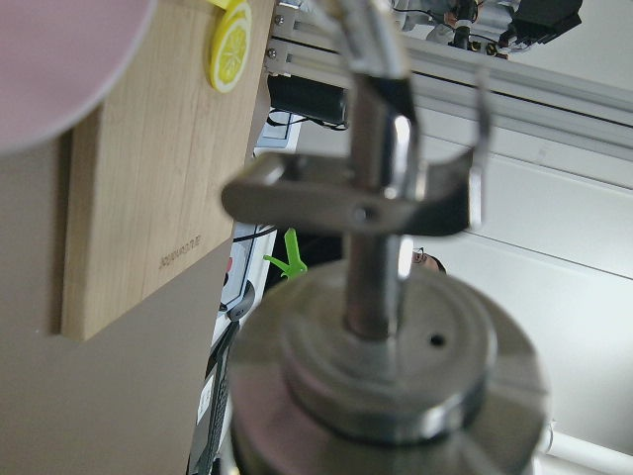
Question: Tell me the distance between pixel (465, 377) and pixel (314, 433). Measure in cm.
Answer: About 4.4cm, straight-line.

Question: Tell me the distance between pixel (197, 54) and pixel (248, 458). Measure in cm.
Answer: About 27.5cm, straight-line.

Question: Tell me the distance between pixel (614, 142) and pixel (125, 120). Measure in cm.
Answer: About 43.3cm, straight-line.

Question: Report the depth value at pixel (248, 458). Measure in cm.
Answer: That's 12.6cm.

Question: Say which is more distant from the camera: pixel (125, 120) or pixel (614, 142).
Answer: It would be pixel (614, 142).

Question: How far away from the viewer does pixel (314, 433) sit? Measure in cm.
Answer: 12.5cm or so.

